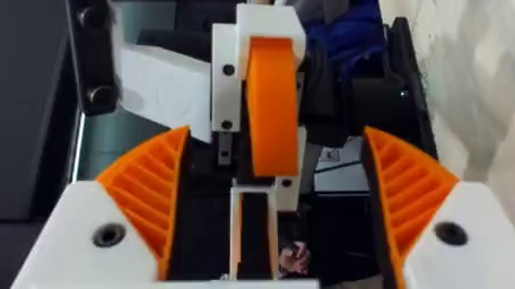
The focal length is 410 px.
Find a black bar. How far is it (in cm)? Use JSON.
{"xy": [89, 35], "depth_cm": 30.5}
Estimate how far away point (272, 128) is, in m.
0.184
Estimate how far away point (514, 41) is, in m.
0.267
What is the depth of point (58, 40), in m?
2.420
